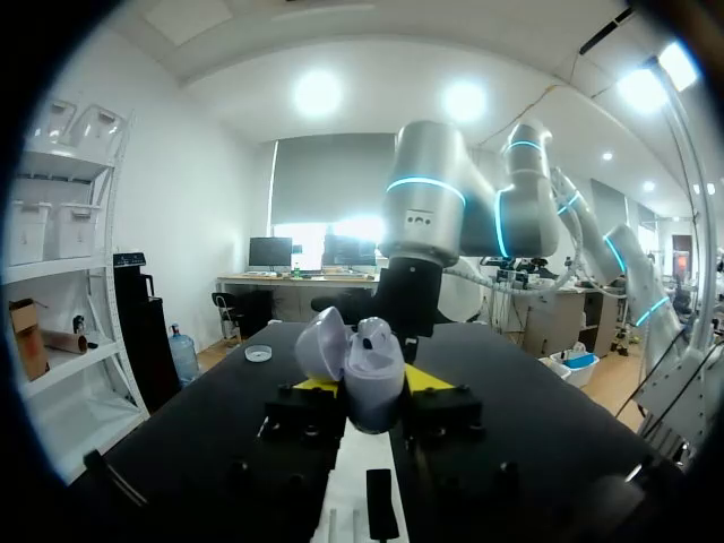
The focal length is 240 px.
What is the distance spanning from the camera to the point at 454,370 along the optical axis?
410 mm

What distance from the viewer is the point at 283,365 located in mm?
425

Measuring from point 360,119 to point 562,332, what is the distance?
298.1 cm

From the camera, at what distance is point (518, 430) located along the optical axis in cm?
21.6

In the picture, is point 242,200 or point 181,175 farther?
point 242,200

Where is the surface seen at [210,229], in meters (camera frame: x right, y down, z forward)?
(-1.688, -0.498, 2.034)

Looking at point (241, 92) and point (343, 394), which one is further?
point (241, 92)

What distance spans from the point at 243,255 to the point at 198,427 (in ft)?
9.473

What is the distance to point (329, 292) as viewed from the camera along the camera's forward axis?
253.0 cm

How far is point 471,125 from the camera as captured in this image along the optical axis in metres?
2.287

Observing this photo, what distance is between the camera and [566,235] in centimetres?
240.0

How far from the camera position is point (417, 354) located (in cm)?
49.5

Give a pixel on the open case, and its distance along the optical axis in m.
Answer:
[353,353], 0.099 m

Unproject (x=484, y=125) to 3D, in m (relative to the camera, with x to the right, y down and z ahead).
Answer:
(1.356, -1.840, 2.221)

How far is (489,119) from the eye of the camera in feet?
6.789

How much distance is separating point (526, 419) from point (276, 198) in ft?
10.492

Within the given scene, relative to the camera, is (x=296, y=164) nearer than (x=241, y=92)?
No

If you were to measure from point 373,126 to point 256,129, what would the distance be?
4.870 feet
